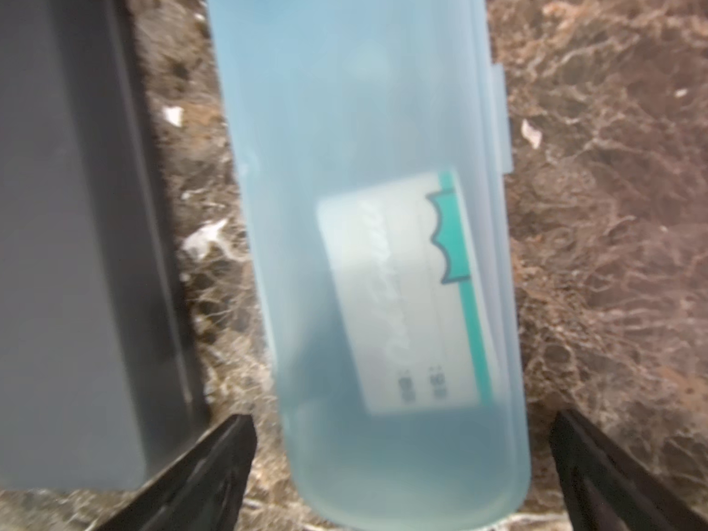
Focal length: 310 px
How far must I push the gripper forward so the fingertips line up with the outer translucent blue case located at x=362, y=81? Answer in a sentence.

Only counting the approach direction, the outer translucent blue case is forward of the fingertip plane by 48 mm.

L/R offset to the outer translucent blue case from the tips? Answer in a sentence.

The left/right gap between the gripper fingers and the outer translucent blue case measures 12 mm to the left.

